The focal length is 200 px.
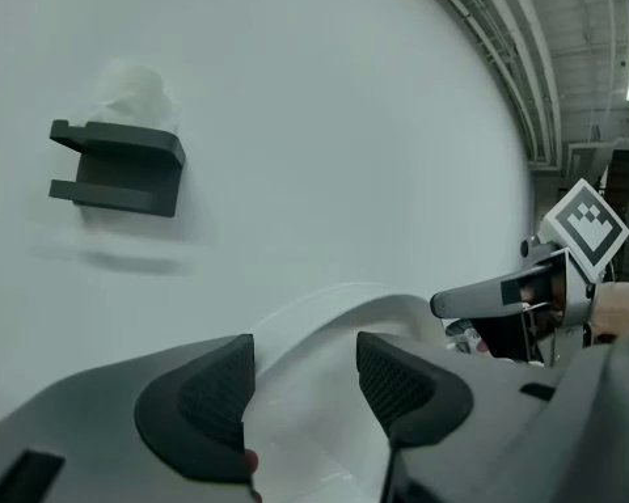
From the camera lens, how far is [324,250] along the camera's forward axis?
398mm

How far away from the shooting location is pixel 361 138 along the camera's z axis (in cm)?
39.6

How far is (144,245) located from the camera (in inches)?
9.54

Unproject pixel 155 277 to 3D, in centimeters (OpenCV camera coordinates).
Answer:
(-24.9, 4.3, 25.7)

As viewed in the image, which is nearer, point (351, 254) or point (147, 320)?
point (147, 320)

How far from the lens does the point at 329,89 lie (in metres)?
0.34

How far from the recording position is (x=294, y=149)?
1.083 feet

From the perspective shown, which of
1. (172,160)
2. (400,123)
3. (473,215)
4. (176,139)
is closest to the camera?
(176,139)

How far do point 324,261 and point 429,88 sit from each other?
700mm

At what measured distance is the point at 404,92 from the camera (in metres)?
0.45

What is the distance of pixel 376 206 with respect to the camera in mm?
448

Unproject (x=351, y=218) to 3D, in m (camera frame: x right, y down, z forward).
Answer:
(0.081, -0.072, 0.418)

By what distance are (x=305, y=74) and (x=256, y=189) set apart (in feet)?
0.87

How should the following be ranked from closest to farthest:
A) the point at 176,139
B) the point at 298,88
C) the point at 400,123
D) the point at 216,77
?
1. the point at 176,139
2. the point at 216,77
3. the point at 298,88
4. the point at 400,123

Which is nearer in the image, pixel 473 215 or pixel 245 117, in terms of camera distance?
pixel 245 117

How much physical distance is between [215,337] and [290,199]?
0.29 metres

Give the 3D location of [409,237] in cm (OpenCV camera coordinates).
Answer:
(26.9, -3.7, 52.9)

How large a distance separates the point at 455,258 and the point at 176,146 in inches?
36.12

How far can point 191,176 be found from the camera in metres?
0.26

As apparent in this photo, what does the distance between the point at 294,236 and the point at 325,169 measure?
146mm

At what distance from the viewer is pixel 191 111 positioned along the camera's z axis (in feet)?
0.78

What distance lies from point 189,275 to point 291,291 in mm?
187

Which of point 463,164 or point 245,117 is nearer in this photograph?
point 245,117
